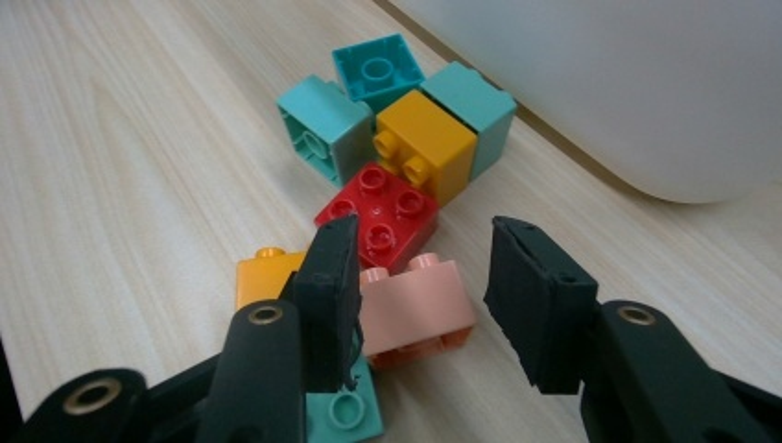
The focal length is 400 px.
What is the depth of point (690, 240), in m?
0.147
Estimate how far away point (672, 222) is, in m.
0.151
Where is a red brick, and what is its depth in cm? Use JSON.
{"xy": [382, 216], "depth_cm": 13.5}
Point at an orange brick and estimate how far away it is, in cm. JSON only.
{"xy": [262, 277], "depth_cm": 11.2}
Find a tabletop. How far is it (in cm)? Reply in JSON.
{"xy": [139, 167], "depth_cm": 17.5}
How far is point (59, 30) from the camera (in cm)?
22.4
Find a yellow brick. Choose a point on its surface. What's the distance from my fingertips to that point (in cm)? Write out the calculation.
Where the fingertips would meet: pixel (421, 244), depth ~ 11.2 cm
Yellow brick: pixel (425, 143), depth ~ 13.4 cm
Forward = object depth - fingertip depth = 13.4 - 11.2 = 2.2 cm
Right of the fingertips ~ 0.3 cm
Down from the fingertips ~ -3.3 cm
Distance = sqrt(forward**2 + right**2 + down**2) = sqrt(2.2**2 + 0.3**2 + (-3.3)**2) = 4.0 cm
